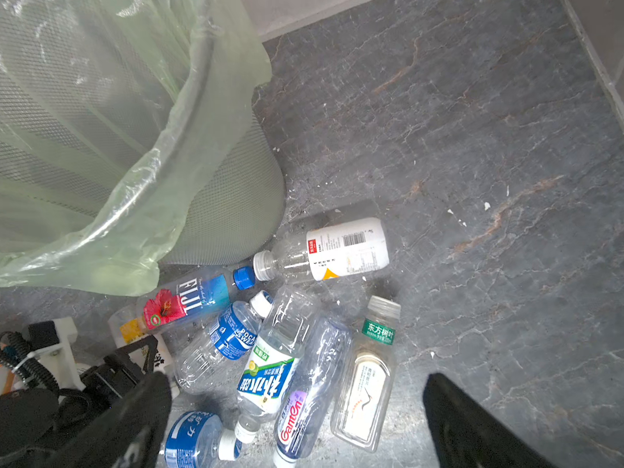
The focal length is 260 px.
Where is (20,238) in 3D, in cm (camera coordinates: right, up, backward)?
(-23.4, -0.3, -20.0)

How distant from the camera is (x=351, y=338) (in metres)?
0.361

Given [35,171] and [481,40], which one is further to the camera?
[481,40]

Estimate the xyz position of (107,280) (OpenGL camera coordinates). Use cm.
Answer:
(-16.3, -3.5, -20.2)

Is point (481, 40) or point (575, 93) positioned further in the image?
point (481, 40)

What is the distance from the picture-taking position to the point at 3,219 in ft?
0.670

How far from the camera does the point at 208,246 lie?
28.0 centimetres

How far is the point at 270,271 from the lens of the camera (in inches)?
14.86

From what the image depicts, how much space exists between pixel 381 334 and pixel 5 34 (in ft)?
1.547

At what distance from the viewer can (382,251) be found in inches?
13.05

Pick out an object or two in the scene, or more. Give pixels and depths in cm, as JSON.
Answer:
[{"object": "bin", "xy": [231, 203], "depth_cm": 25.6}]

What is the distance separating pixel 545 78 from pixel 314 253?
1.374ft

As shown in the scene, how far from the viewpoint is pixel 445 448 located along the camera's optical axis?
0.279 feet

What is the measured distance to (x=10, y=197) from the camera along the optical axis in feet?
0.728

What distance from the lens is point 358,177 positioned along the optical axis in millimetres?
420

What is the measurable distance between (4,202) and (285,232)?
30.7 centimetres

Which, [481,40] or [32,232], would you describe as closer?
[32,232]

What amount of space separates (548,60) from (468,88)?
0.372ft
